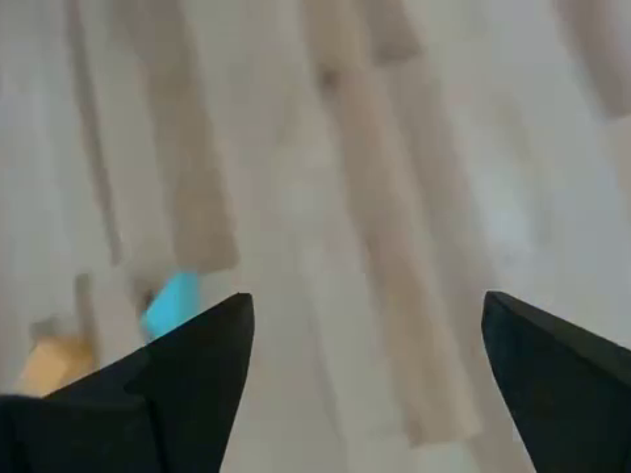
Could you estimate how far pixel x=530, y=67 is from the camera? Tell me briefly. 29.3 cm, roughly.
How far away from the viewer does pixel x=542, y=379 sit? Tell me briefly. Estimated at 7.9 cm.
Pixel x=257, y=21 or pixel x=558, y=132: which one is nearer the camera? Tell me briefly. Pixel x=558, y=132 sits closer.
How much is the distance from pixel x=530, y=67 to pixel x=412, y=409? Tell me briefly. Somewhere around 25.0 cm.
Check whether the distance from the camera to pixel x=412, y=409 exceeds 40 cm. (yes/no) no
Can you measure pixel x=397, y=248 to pixel x=207, y=250? Tell me briefly. ~14.0 cm
Could you work out the distance between pixel x=558, y=132 and pixel x=542, y=379? Tell me briefly. Around 25.8 cm.
